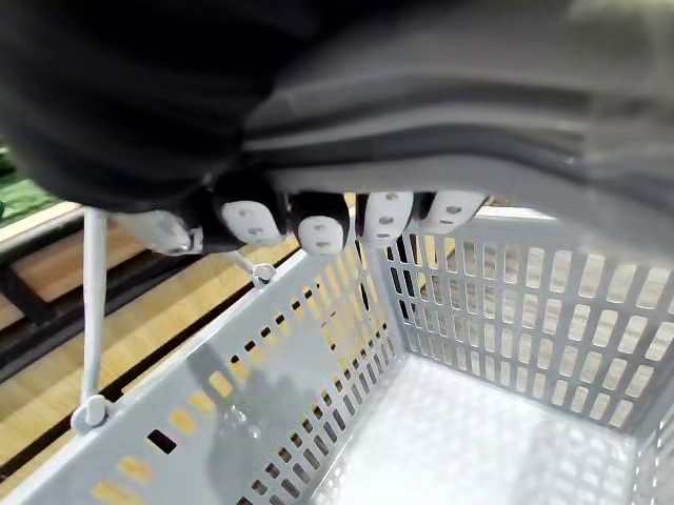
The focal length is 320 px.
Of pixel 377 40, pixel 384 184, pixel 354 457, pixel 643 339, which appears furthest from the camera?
pixel 354 457

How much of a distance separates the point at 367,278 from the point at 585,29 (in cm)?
25.7

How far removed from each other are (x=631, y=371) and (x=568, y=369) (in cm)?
3.9

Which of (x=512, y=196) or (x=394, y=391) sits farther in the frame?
(x=394, y=391)

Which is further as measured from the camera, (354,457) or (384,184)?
(354,457)

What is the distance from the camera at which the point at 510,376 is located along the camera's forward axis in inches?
11.31

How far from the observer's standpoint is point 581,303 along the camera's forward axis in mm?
211

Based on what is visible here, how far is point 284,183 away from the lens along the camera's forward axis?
0.238 feet

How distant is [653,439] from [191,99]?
1.116 ft

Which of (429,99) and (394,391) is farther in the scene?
(394,391)

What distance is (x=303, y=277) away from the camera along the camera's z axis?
0.23 m

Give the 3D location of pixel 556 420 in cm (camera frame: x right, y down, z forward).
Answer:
(19.6, 13.3, 27.2)

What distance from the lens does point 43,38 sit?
0.135ft

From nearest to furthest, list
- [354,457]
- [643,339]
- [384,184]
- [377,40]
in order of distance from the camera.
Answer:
1. [377,40]
2. [384,184]
3. [643,339]
4. [354,457]

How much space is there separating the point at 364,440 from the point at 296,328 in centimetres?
14.3

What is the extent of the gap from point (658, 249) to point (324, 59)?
0.220ft

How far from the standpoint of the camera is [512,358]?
27.5 centimetres

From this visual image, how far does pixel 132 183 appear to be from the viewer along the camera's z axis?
0.197 feet

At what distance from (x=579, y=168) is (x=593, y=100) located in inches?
0.44

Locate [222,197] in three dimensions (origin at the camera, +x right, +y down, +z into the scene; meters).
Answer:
(-0.024, -0.015, 0.071)

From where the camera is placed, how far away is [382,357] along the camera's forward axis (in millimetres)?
338

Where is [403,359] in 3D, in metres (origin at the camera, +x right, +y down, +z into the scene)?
(0.086, 0.108, 0.363)

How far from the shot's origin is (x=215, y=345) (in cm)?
18.6
